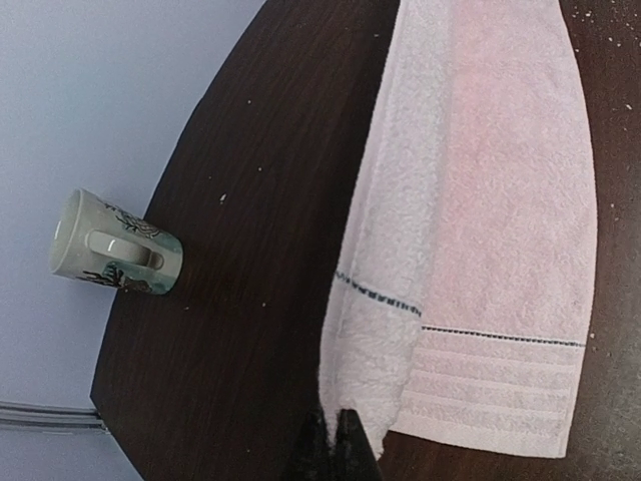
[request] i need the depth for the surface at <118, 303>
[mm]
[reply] 423
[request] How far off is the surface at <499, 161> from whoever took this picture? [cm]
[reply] 21.4
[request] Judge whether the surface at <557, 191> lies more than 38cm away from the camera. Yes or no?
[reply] no
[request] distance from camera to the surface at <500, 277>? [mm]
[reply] 193
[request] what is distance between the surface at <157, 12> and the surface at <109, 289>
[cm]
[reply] 41.8
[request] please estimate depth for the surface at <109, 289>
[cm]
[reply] 42.8
